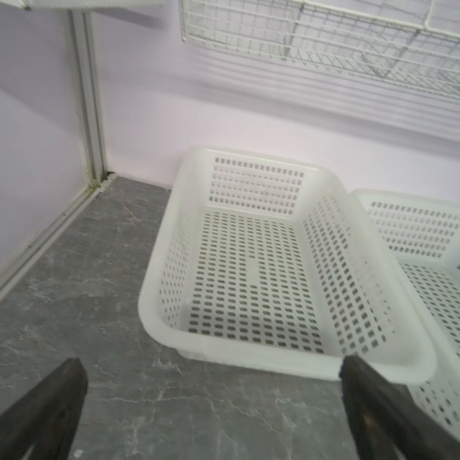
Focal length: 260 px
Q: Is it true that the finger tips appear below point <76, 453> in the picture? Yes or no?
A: No
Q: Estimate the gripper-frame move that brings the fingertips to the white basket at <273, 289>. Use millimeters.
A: 99 millimeters right, 158 millimeters down, 236 millimeters forward
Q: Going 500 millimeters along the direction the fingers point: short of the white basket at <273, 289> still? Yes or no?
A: No
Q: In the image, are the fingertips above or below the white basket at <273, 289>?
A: Below
